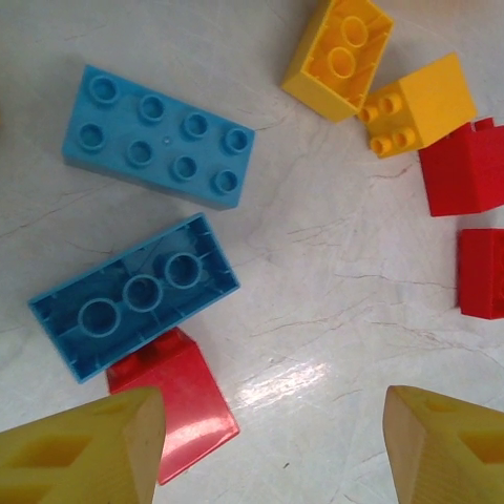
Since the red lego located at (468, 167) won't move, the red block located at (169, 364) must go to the right in the image to meet it.
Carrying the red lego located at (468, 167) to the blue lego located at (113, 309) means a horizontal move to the left in the frame.
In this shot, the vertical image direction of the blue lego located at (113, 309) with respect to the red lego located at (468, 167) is down.
